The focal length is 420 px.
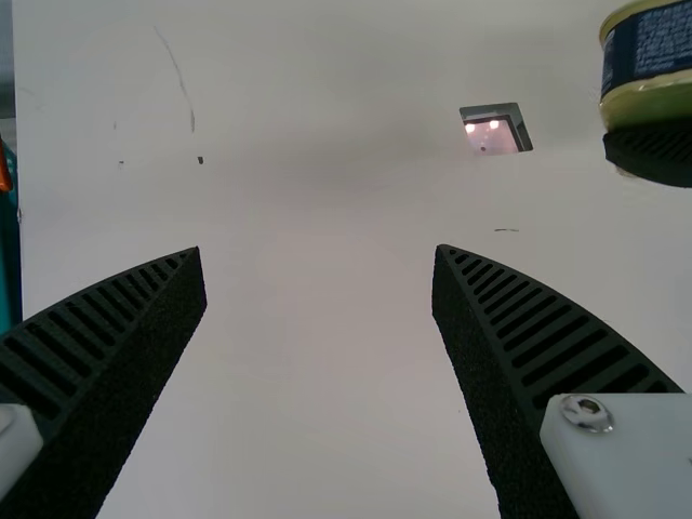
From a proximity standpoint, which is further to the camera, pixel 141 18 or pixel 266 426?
pixel 141 18

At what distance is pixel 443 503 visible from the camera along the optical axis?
29.1cm

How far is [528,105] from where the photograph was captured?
39.7 cm

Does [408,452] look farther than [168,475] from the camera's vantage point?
Yes

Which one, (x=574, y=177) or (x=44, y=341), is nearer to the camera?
(x=44, y=341)

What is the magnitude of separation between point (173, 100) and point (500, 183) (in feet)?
0.93

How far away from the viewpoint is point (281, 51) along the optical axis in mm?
368

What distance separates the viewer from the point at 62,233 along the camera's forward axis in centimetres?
29.6

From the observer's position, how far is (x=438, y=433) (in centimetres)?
30.3

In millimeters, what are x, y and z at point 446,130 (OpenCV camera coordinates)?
(89, -109, 374)

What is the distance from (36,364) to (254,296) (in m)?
0.23

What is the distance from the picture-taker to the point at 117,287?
104mm

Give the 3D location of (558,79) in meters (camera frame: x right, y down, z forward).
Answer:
(0.209, -0.171, 0.412)

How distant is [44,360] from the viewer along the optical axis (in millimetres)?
80

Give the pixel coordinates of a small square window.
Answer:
[495, 132]

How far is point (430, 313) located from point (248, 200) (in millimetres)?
166

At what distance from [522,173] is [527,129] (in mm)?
47

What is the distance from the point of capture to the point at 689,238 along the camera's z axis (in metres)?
0.39
